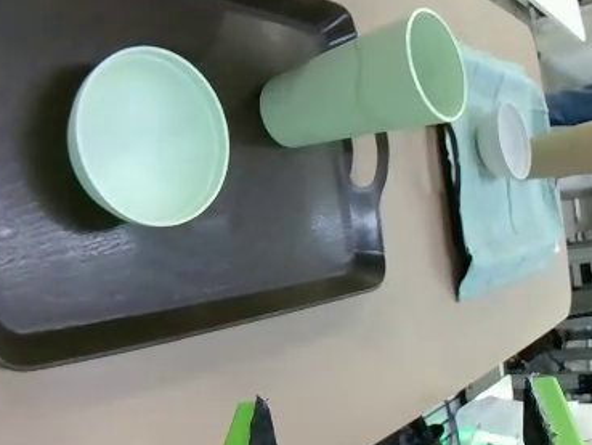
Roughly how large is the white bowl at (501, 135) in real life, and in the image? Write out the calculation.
Real span: about 11.5 cm
Edge pixels: (503, 103), (503, 177)
Apparent span = 177 - 103 = 74 px
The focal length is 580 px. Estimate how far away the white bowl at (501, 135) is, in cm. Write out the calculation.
Distance from the camera = focal length * real span / apparent span = 580 * 11.5 / 74 = 90.1 cm
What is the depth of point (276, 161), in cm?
57.5
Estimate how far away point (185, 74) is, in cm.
39.9
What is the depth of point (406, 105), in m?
0.429
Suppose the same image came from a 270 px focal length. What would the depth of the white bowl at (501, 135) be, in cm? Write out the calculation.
Distance from the camera = focal length * real span / apparent span = 270 * 11.5 / 74 = 42.0 cm
